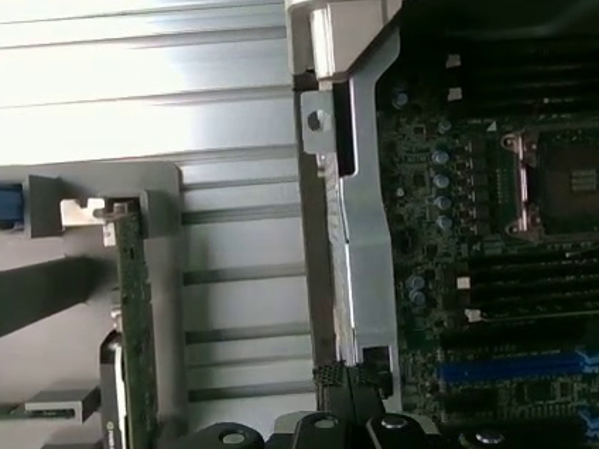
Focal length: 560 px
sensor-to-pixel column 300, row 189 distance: 35 cm
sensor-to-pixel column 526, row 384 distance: 36 cm
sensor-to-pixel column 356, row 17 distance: 20 cm
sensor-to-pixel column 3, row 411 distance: 36 cm
